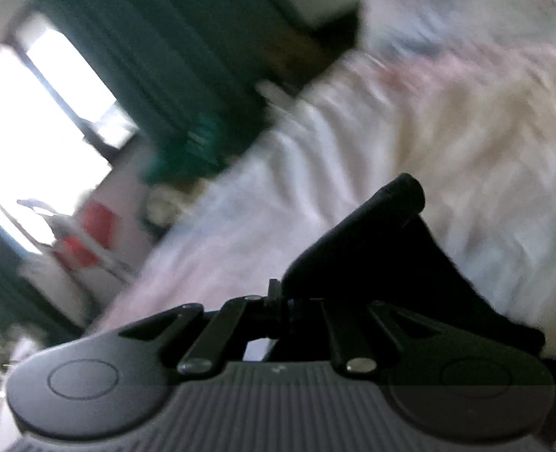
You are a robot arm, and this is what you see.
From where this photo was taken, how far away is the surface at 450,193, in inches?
about 10.7 inches
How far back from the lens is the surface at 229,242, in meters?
about 0.499 meters
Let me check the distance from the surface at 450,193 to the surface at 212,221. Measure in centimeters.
about 44.8 centimeters
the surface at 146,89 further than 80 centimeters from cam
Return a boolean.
true
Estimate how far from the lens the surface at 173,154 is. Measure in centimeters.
about 151.2 centimeters
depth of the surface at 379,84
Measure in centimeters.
about 53.2 centimeters
